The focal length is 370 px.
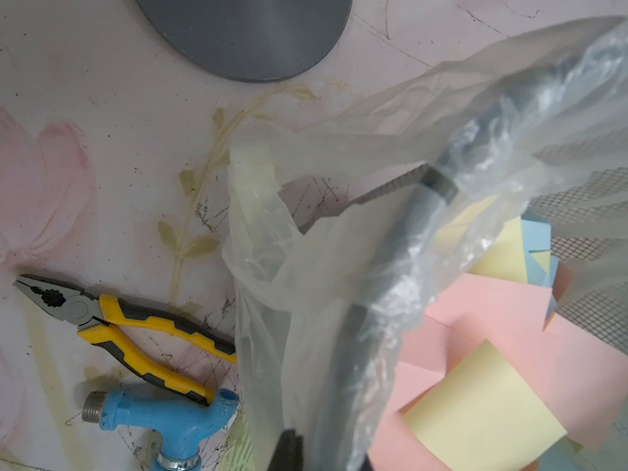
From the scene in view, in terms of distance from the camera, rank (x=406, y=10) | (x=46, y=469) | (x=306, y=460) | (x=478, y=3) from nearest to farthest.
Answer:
1. (x=306, y=460)
2. (x=46, y=469)
3. (x=406, y=10)
4. (x=478, y=3)

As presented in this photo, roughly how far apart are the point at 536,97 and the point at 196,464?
323mm

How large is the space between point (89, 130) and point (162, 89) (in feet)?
0.207

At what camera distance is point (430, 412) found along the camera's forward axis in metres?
0.189

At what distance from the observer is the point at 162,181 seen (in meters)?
0.307

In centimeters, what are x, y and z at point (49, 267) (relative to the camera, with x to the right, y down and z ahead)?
(-19.6, 2.2, 28.2)

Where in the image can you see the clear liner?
(312, 269)

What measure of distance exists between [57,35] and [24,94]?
48mm

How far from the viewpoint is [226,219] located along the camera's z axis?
12.71 inches

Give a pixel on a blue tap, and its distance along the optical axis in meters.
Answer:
[167,428], 0.286 meters

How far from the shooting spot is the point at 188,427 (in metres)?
0.289

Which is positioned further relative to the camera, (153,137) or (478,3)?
(478,3)

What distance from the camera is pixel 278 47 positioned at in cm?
32.7

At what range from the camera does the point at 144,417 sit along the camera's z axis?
0.927 feet

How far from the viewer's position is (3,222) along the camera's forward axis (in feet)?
0.896

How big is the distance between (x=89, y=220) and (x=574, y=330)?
1.089 ft

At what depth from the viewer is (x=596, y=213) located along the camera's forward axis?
200 mm

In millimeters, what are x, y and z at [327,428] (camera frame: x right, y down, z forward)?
(3, 38, 79)

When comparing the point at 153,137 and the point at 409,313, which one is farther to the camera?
the point at 153,137
